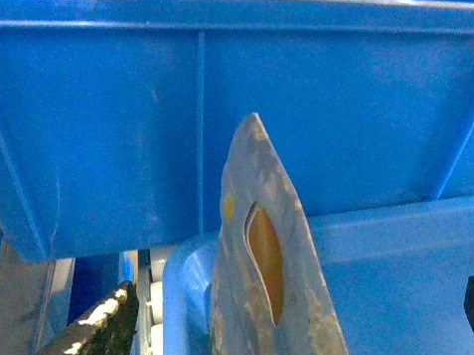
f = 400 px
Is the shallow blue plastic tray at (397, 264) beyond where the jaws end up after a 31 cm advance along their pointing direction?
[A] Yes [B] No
[B] No
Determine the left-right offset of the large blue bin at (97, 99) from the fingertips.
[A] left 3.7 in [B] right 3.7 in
[A] left 3.7 in
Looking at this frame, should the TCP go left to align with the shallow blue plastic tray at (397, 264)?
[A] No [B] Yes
[A] No
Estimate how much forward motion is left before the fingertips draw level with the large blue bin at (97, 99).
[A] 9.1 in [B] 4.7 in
[B] 4.7 in
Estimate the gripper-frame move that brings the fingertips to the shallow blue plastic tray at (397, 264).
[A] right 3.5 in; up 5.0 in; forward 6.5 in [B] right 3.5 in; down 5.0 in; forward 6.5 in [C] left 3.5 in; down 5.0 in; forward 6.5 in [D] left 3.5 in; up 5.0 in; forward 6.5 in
[B] right 3.5 in; down 5.0 in; forward 6.5 in
